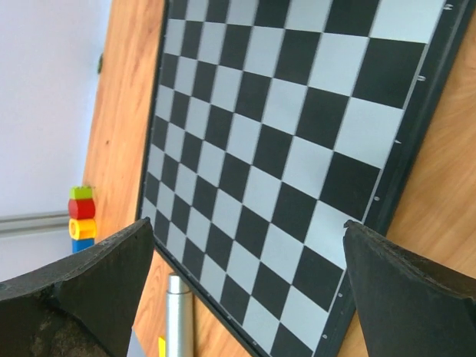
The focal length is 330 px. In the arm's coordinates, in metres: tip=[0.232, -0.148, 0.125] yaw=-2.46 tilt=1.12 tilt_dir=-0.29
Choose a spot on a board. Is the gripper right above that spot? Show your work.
Board: pixel (301, 80)
Spot straight below the gripper: (356, 211)
Gap right in the image ≈ -0.044 m
Gap up in the image ≈ 0.089 m
Image right, in the arm's axes = (cos(yaw), sin(yaw)) = (cos(-2.46), sin(-2.46)) = (-0.777, -0.630)
Image up, in the arm's axes = (-sin(yaw), cos(yaw)) = (0.630, -0.777)
Move = gap right · image right + gap up · image up = -0.044 · (-0.777, -0.630) + 0.089 · (0.630, -0.777) = (0.090, -0.041) m
Target = tip + move = (0.232, -0.148) + (0.090, -0.041) = (0.322, -0.189) m
Length of the move = √(0.090² + (-0.041)²) = 0.099 m
Lined up (within 0.02 m)? 0.099 ≥ 0.02, so no
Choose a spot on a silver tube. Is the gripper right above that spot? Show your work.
Silver tube: pixel (179, 293)
Spot straight below the gripper: (356, 211)
Gap right in the image ≈ -0.218 m
Gap up in the image ≈ -0.117 m
Image right, in the arm's axes = (cos(yaw), sin(yaw)) = (cos(-2.46), sin(-2.46)) = (-0.777, -0.630)
Image up, in the arm's axes = (-sin(yaw), cos(yaw)) = (0.630, -0.777)
Move = gap right · image right + gap up · image up = -0.218 · (-0.777, -0.630) + (-0.117) · (0.630, -0.777) = (0.096, 0.228) m
Target = tip + move = (0.232, -0.148) + (0.096, 0.228) = (0.328, 0.080) m
Length of the move = √(0.096² + 0.228²) = 0.247 m
Lined up (within 0.02 m)? 0.247 ≥ 0.02, so no
